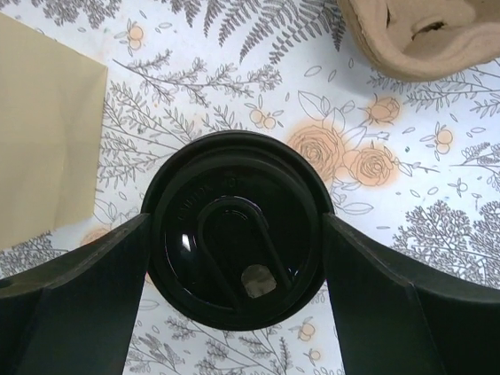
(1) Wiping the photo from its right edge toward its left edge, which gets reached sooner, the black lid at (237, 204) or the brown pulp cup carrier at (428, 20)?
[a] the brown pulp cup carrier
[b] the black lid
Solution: a
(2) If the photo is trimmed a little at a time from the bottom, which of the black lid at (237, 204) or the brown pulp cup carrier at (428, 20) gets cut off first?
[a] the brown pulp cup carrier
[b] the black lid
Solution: b
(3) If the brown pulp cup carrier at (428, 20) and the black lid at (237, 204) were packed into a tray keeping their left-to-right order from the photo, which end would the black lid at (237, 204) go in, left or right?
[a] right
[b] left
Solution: b
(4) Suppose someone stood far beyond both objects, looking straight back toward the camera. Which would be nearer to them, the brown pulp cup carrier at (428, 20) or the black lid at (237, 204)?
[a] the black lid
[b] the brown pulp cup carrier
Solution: b
